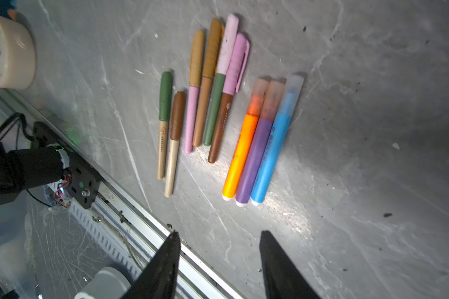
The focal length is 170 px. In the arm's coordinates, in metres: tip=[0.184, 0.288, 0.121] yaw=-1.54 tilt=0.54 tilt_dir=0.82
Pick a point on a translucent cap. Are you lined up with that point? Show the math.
Translucent cap: at (270, 97)
Going straight down, the gripper lands at: (253, 183)
Offset right in the picture: about 0.016 m
Offset up in the picture: about 0.087 m
Picture right, in the arm's axes = (cos(yaw), sin(yaw)) = (cos(-1.54), sin(-1.54)) = (0.031, -1.000)
Picture up, in the arm's axes = (-sin(yaw), cos(yaw)) = (1.000, 0.031)
Move = offset right * picture right + offset up * picture up = 0.016 * (0.031, -1.000) + 0.087 * (1.000, 0.031) = (0.087, -0.013) m
Goal = tip + move = (0.184, 0.288) + (0.087, -0.013) = (0.271, 0.275) m
Length of the move = sqrt(0.087^2 + (-0.013)^2) = 0.088 m
Lined up (within 0.02 m)? 0.088 >= 0.02, so no
